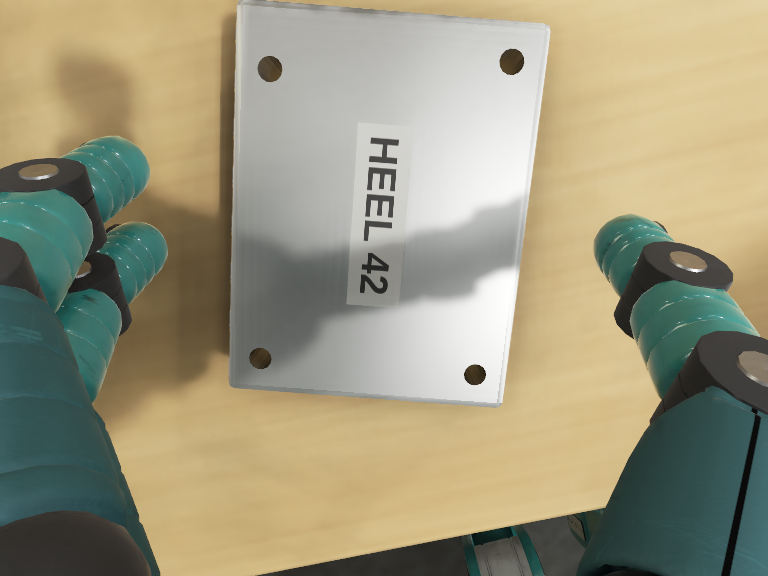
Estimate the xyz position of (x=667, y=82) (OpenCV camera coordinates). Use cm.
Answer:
(10.6, -7.7, 18.0)

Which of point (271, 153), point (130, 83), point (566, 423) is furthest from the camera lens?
point (566, 423)

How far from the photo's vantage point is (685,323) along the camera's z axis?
0.296ft

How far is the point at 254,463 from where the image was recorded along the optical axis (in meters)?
0.21

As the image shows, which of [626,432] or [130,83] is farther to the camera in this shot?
[626,432]

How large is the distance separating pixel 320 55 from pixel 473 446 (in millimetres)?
162

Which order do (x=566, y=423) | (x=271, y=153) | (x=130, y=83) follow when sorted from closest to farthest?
(x=271, y=153) → (x=130, y=83) → (x=566, y=423)

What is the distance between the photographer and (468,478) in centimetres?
20.9

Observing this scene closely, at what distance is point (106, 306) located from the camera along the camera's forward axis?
4.07 inches

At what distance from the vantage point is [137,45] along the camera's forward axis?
0.18 m

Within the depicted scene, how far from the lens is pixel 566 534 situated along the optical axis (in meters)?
1.13

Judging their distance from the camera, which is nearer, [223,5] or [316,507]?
[223,5]

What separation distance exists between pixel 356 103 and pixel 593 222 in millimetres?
103

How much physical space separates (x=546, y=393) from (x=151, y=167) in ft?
0.60

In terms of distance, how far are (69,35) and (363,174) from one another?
4.91 inches

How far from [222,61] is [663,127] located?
0.551 feet

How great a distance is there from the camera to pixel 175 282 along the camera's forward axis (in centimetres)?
19.4

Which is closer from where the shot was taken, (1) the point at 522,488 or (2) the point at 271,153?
(2) the point at 271,153

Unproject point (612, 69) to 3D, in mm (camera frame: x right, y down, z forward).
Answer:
(85, -81, 179)

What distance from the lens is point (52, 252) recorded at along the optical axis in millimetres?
80

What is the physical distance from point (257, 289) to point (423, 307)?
0.188ft

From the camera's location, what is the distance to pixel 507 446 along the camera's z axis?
20.6 centimetres

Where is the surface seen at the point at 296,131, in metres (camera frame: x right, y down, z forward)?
(-0.028, -0.051, 0.155)
